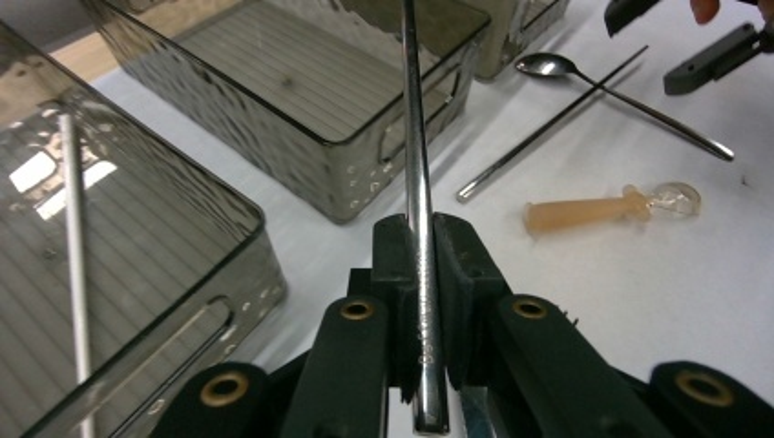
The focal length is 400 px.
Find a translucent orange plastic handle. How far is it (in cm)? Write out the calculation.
Location: (550, 216)
Edge pixels: (524, 217), (647, 202)
Apparent span = sqrt((647 - 524)^2 + (217 - 202)^2) = 124 px
True span ≈ 8.3 cm
Depth = focal length * true span / apparent span = 400 * 8.3 / 124 = 26.8 cm
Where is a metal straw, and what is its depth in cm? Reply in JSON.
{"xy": [431, 409], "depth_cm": 7.7}
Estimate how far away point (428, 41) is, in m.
0.299
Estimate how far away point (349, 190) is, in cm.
22.9
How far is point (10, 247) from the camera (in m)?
0.236
